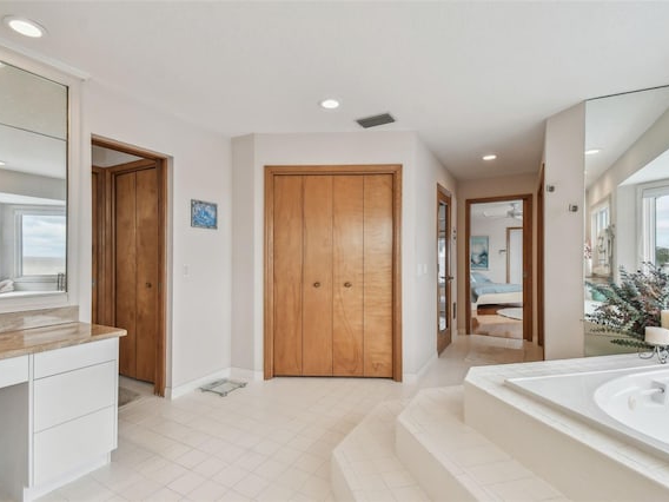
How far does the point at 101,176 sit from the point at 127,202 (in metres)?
0.45

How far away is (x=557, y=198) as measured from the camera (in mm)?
3041

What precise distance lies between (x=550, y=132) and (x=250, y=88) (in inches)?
96.2

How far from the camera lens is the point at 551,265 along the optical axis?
10.0ft

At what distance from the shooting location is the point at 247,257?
3.56 meters

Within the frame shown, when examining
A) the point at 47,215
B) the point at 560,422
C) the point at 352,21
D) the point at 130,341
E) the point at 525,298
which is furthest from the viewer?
the point at 525,298

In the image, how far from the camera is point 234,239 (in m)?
3.64

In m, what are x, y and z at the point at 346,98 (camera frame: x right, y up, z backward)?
(0.09, 1.11, -2.73)

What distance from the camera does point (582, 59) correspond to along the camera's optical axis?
224 centimetres

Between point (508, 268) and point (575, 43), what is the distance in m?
8.66

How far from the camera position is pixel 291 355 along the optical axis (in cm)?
356

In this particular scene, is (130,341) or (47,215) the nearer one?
(47,215)

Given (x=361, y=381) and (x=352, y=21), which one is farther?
(x=361, y=381)

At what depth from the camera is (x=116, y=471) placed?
2033 mm

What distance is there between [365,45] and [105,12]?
1298mm

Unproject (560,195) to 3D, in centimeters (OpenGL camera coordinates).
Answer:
(180, 45, -303)

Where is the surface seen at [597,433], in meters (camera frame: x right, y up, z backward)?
(1.00, -0.69, -1.44)

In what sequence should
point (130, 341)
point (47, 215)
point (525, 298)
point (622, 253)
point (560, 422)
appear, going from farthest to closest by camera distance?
point (525, 298), point (130, 341), point (622, 253), point (47, 215), point (560, 422)

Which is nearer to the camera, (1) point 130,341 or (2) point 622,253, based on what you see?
(2) point 622,253

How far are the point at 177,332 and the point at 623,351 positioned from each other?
134 inches

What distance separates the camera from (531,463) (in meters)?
1.55

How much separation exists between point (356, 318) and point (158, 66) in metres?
2.54

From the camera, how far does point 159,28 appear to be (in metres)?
1.88
